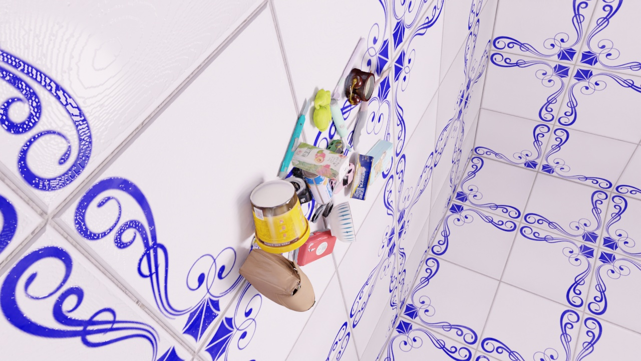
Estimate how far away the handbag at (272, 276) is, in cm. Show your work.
Edge pixels: (245, 260), (314, 302)
True size across the view ≈ 18.0 cm
Size in the image = √((314 − 245)² + (302 − 260)²) = 81 px
Focal length ≈ 460 px
Depth = focal length × true size / size in the image = 460 × 18.0 / 81 = 102.2 cm
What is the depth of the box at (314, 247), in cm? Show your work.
Edge pixels: (297, 255), (336, 238)
True size across the view ≈ 12.0 cm
Size in the image = √((336 − 297)² + (255 − 238)²) = 43 px
Depth = focal length × true size / size in the image = 460 × 12.0 / 43 = 128.4 cm
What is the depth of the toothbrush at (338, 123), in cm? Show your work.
Edge pixels: (331, 98), (346, 147)
True size across the view ≈ 13.5 cm
Size in the image = √((346 − 331)² + (147 − 98)²) = 51 px
Depth = focal length × true size / size in the image = 460 × 13.5 / 51 = 121.8 cm
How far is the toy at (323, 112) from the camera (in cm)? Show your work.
Edge pixels: (322, 88), (322, 131)
True size across the view ≈ 10.0 cm
Size in the image = 131 − 88 = 43 px
Depth = focal length × true size / size in the image = 460 × 10.0 / 43 = 107.0 cm
